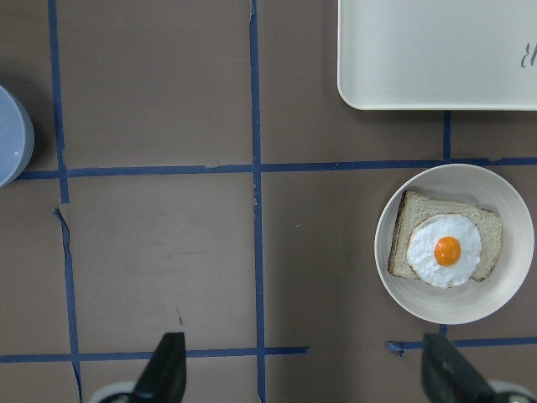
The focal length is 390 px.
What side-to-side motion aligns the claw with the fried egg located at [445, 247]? right 0.195 m
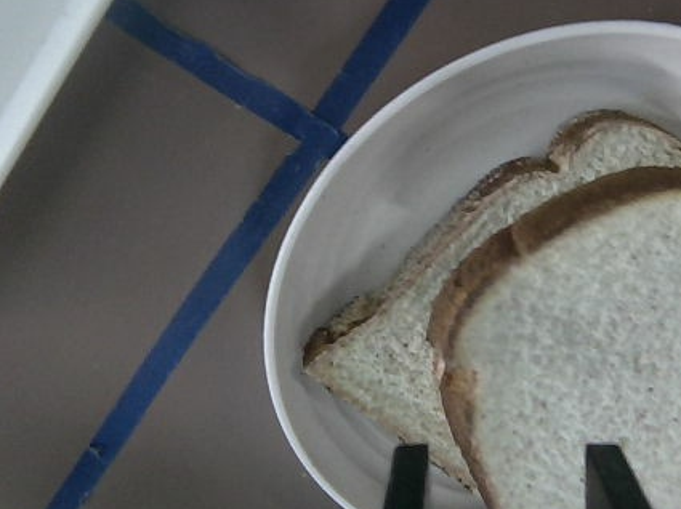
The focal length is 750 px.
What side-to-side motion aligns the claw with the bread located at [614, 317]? right 0.035 m
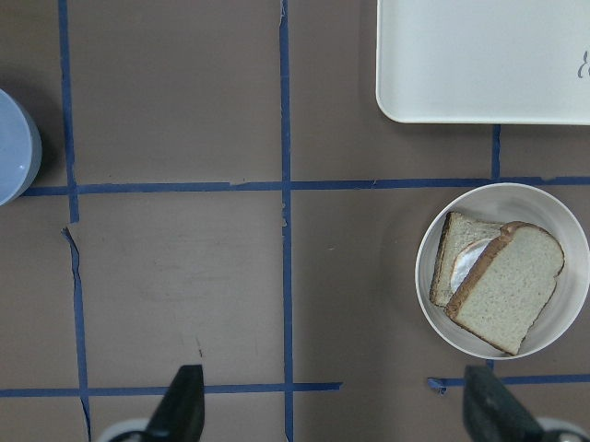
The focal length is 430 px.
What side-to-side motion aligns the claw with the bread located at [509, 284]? right 0.211 m
